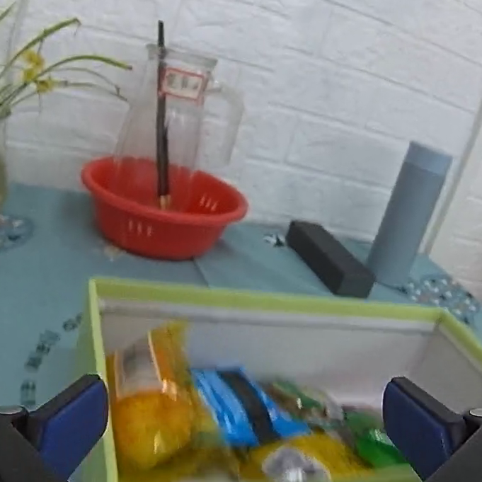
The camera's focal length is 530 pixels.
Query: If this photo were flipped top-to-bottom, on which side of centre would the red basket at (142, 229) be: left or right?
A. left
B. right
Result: A
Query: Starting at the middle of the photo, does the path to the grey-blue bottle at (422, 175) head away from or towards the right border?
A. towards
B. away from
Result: A
